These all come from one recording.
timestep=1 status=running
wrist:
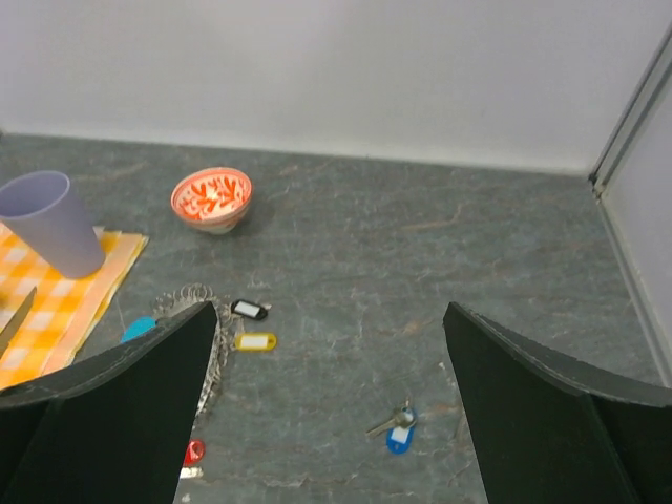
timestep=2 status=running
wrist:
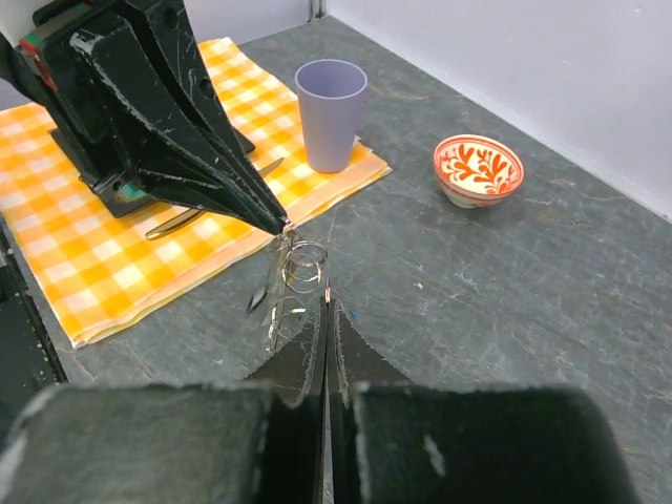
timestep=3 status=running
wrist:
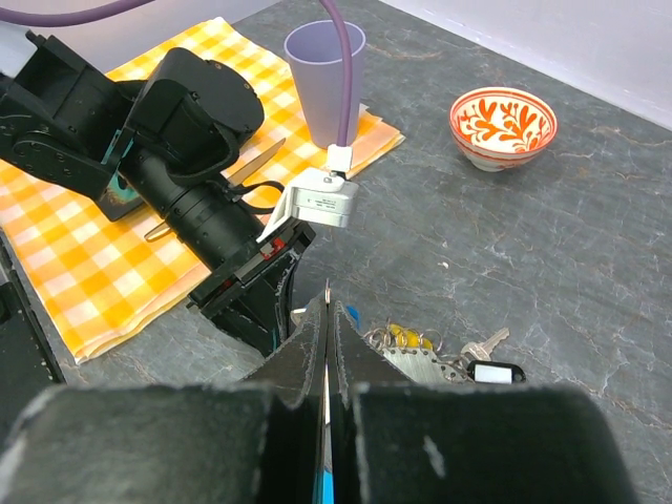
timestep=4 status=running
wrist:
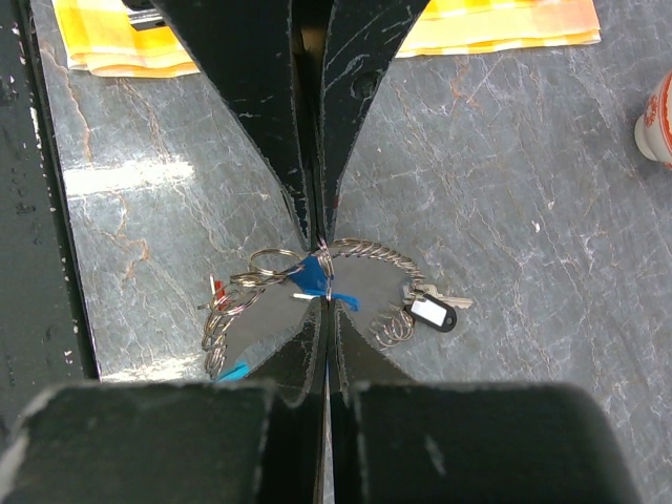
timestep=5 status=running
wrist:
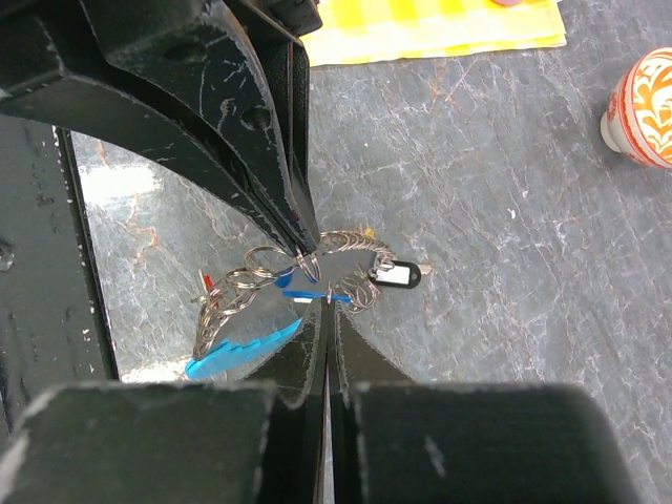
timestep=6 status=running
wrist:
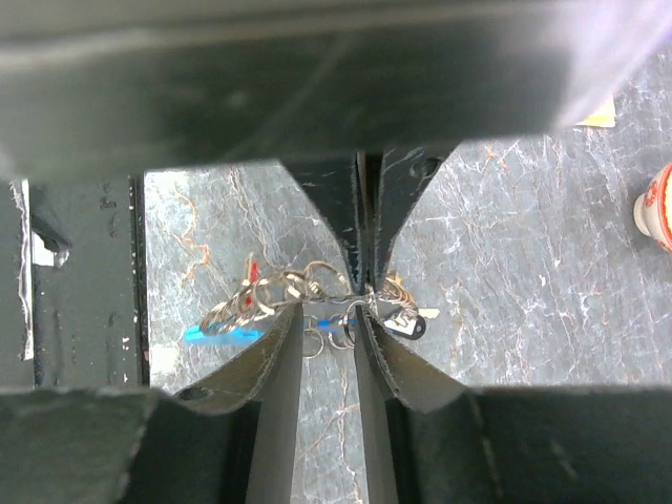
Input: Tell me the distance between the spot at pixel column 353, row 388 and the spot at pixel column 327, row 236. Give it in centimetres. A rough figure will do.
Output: 12 centimetres
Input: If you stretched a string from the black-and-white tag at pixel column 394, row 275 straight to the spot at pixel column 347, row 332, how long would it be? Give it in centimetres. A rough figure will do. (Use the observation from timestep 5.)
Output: 23 centimetres
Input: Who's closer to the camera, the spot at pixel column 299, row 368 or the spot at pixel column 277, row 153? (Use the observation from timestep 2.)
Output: the spot at pixel column 299, row 368
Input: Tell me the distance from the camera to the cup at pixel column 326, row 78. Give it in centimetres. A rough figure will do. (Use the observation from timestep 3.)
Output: 43 centimetres
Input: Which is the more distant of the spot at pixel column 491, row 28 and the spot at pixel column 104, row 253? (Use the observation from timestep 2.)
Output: the spot at pixel column 491, row 28
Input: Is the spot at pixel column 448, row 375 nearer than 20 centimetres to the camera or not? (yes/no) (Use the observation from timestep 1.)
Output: no
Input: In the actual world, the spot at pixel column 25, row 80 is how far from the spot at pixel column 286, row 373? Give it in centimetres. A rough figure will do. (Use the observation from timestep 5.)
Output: 7 centimetres
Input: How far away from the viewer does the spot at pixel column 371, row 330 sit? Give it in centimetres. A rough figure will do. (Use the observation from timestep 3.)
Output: 38 centimetres
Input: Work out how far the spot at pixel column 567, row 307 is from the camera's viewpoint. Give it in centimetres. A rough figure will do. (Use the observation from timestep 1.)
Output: 50 centimetres
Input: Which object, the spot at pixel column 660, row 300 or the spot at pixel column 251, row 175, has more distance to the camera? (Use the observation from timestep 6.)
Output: the spot at pixel column 660, row 300
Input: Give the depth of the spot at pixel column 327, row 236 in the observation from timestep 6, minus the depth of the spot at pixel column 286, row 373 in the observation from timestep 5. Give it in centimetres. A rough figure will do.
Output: 24 centimetres
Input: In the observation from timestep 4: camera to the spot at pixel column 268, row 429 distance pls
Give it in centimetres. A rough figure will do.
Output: 4 centimetres
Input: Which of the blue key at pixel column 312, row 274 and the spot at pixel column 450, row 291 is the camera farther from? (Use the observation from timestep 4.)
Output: the spot at pixel column 450, row 291
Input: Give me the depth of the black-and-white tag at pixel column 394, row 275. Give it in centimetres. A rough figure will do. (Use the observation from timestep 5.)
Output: 34 centimetres
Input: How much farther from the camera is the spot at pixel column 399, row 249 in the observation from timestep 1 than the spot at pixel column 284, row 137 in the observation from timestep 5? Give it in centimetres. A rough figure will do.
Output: 43 centimetres
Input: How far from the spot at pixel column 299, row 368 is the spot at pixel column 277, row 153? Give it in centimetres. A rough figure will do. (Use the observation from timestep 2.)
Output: 54 centimetres
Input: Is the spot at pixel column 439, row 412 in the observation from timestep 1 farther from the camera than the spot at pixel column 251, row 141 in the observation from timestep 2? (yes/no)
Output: no
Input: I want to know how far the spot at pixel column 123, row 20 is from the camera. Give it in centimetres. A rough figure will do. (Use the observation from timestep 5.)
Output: 7 centimetres
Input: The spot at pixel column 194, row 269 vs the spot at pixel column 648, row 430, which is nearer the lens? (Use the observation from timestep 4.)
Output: the spot at pixel column 194, row 269
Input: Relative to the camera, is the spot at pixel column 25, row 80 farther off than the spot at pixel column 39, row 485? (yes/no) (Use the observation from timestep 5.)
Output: yes
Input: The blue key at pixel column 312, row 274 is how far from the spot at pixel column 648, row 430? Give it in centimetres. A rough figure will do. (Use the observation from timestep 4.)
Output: 39 centimetres
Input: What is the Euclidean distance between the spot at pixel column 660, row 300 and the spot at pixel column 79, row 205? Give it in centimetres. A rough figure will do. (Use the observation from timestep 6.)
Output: 56 centimetres
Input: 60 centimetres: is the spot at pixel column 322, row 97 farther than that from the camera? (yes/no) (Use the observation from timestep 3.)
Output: no
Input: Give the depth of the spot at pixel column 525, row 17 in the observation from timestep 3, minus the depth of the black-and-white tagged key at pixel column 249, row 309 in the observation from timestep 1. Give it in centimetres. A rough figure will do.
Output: 8 centimetres
